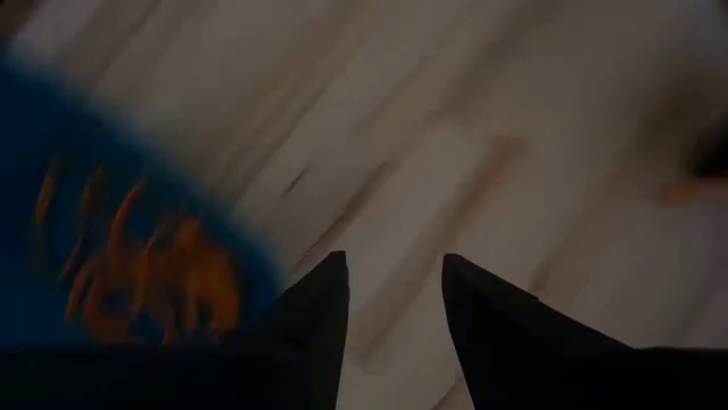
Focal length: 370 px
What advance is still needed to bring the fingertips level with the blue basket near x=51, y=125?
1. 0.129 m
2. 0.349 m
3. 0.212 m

1. 0.129 m

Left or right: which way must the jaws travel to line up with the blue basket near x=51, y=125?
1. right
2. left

2. left

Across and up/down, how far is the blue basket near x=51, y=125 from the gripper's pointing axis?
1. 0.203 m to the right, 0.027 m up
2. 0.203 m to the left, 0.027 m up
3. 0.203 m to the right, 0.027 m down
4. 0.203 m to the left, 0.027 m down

2. 0.203 m to the left, 0.027 m up

